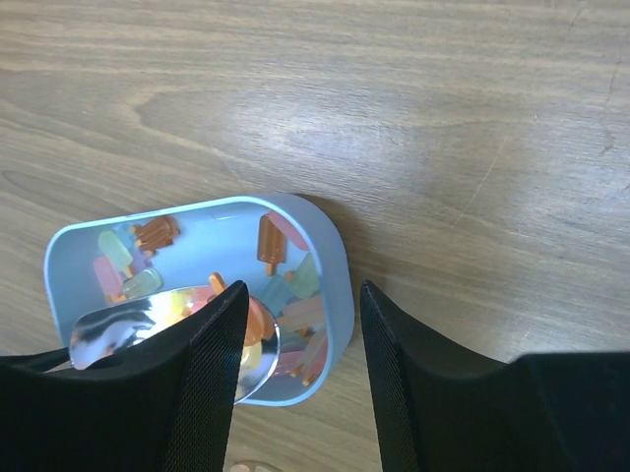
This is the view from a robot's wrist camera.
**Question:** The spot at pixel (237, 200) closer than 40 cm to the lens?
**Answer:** yes

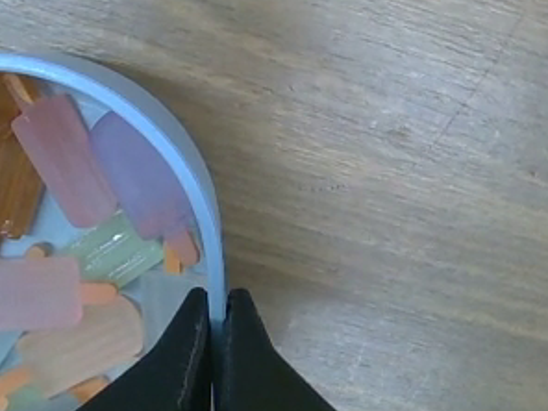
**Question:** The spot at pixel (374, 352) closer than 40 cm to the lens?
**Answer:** yes

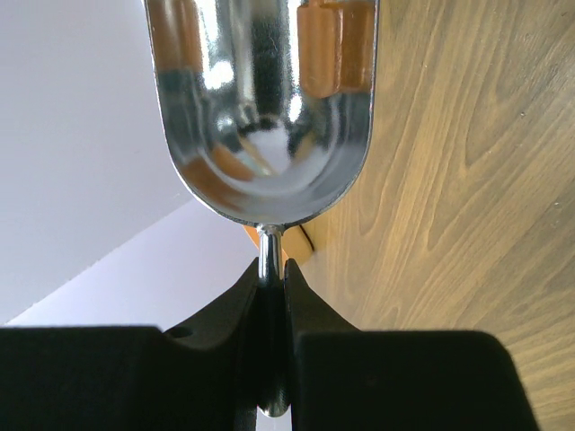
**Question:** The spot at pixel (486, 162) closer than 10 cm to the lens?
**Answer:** no

